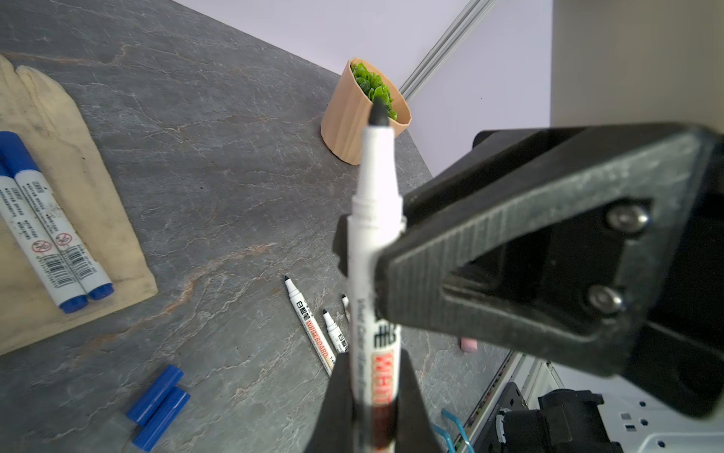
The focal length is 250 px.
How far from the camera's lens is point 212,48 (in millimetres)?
401

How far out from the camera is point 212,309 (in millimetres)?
238

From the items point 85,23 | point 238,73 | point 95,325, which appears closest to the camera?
point 95,325

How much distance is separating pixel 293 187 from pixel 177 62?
0.217m

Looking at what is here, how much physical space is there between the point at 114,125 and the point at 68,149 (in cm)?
5.5

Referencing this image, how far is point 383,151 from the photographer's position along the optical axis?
2.12 inches

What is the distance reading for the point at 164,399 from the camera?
18.7 centimetres

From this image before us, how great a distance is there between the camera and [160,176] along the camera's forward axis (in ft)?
0.865

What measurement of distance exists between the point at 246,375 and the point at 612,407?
16.33 inches

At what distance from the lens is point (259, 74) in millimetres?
441

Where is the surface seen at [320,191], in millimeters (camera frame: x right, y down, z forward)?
(-73, -46, 401)

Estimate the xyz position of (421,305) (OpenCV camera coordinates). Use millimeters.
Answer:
(12, 17, 58)

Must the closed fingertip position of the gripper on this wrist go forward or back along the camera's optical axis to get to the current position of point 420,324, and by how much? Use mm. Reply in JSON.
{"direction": "back", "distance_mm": 35}

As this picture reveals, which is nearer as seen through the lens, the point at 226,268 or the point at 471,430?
the point at 226,268

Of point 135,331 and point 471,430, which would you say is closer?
point 135,331

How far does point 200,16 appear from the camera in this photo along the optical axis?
0.418m

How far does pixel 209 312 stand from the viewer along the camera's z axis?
0.770 feet

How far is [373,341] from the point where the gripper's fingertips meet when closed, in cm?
4.3

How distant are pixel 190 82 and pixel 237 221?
0.661 feet

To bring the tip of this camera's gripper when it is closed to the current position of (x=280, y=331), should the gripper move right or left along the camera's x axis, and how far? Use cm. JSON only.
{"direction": "left", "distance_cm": 9.0}

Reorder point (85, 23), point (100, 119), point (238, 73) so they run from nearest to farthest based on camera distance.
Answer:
point (100, 119) → point (85, 23) → point (238, 73)

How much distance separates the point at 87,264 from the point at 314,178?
268 millimetres

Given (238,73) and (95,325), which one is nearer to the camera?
(95,325)

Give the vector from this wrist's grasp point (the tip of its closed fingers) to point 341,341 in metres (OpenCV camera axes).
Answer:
(-0.028, 0.074, 0.195)

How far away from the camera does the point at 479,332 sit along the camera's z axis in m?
0.063

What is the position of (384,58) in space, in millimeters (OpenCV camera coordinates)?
(48, -412, 686)

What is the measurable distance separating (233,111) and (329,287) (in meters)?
0.271
